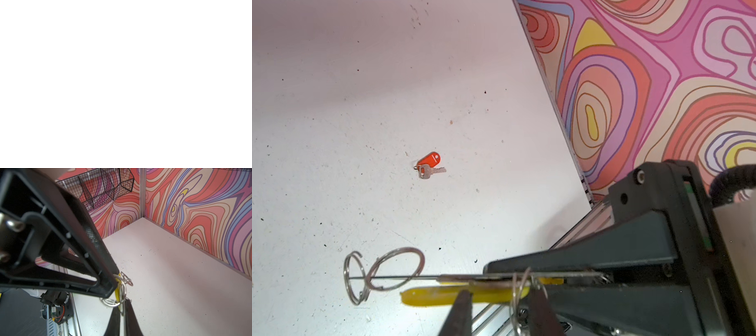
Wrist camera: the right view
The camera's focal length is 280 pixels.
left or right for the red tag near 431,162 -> Left.
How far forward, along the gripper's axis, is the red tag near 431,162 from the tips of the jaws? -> 38.1 cm.
